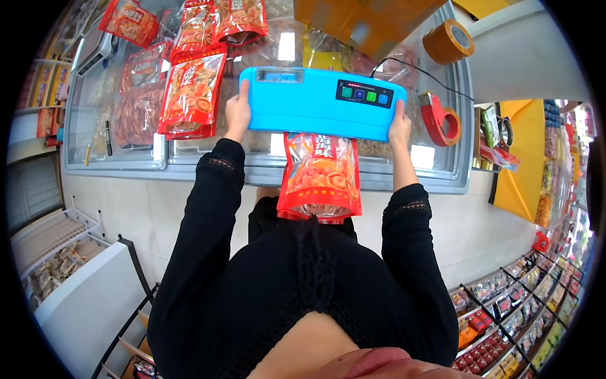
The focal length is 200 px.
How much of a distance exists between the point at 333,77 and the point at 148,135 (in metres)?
0.696

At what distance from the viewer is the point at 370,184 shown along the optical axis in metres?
0.492

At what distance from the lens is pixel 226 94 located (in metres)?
0.554

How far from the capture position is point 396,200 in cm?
36.9

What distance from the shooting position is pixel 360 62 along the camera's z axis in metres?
0.556

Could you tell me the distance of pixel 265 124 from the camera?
0.414m

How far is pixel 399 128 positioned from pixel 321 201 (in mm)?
245

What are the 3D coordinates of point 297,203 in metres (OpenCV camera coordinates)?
(-0.012, 0.030, 0.339)

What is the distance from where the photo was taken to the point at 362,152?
646 millimetres

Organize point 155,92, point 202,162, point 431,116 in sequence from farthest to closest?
point 155,92 > point 431,116 > point 202,162

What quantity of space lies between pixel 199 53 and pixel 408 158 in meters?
0.594

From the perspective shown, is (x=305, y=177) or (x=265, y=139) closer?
(x=305, y=177)

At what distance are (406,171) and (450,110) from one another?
0.287 m

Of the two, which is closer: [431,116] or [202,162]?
[202,162]

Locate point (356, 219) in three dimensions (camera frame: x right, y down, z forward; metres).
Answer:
(0.578, 0.370, 2.097)

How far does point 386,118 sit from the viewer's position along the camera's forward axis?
0.399 meters

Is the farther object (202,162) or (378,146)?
(378,146)

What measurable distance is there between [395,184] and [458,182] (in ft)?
1.134

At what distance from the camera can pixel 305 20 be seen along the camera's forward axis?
1.268 ft

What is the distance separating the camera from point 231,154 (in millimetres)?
350

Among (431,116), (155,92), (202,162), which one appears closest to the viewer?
(202,162)

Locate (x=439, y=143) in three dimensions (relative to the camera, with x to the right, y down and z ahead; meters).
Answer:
(0.399, -0.127, 0.468)

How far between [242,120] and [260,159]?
0.138 m
